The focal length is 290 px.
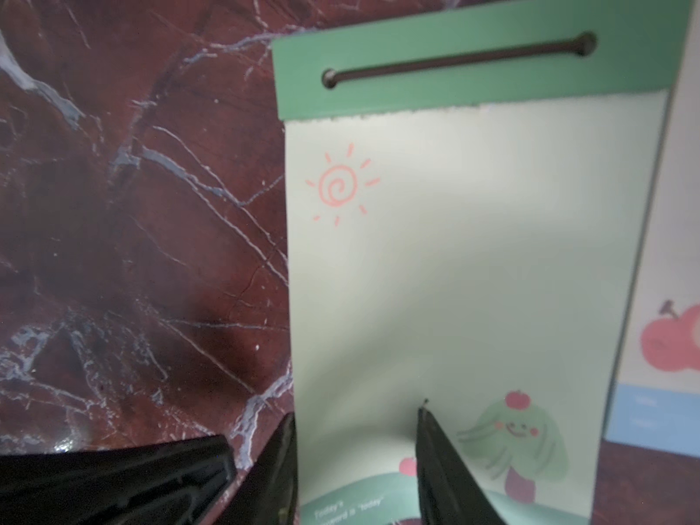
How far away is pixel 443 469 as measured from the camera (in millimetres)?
70

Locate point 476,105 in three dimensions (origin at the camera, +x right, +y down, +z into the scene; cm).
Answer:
(3.2, -3.7, 7.4)

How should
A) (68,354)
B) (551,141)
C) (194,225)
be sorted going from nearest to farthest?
(551,141), (194,225), (68,354)

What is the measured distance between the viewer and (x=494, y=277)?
3.21 inches

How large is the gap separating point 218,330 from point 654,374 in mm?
146

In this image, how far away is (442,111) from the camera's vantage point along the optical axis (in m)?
0.077

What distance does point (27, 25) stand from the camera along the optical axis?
12.1 cm

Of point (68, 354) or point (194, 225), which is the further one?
point (68, 354)

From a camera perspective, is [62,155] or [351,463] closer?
[351,463]

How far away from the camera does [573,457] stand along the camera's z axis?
0.284 feet

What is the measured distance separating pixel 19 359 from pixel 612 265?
0.277 metres

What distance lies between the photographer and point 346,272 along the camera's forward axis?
0.308 ft

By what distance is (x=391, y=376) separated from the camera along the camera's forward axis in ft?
0.314

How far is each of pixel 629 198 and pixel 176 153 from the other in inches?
5.70

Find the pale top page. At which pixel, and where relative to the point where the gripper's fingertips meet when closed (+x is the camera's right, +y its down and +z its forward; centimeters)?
(464, 274), offset (3.0, -4.6, -1.2)

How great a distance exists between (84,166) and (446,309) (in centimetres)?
15.7

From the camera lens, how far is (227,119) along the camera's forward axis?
4.22 inches

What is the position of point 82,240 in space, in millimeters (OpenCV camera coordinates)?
(-124, -9, 139)
